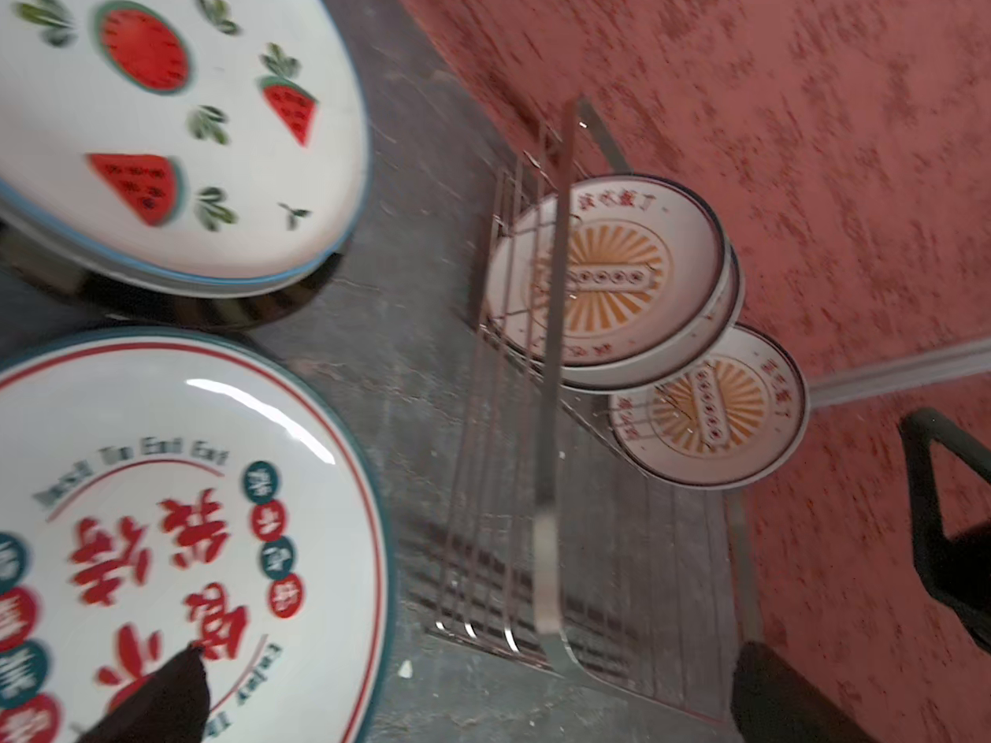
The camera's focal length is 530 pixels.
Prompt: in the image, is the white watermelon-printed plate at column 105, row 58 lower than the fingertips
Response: no

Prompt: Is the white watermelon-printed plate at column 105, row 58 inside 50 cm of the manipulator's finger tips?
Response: yes

